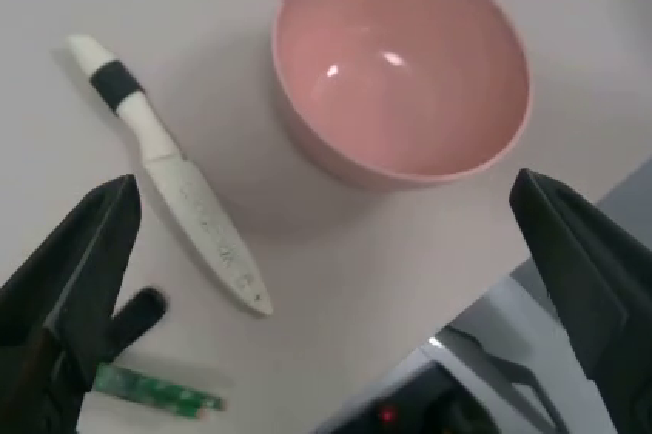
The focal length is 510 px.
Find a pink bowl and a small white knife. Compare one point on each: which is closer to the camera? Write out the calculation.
Pink bowl: pixel (401, 57), depth ≈ 33.8 cm
Small white knife: pixel (178, 177), depth ≈ 29.3 cm
Comparison: 29.3 < 33.8
Closer: small white knife
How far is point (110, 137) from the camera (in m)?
0.304
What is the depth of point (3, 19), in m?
0.319
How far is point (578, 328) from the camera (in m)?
0.098
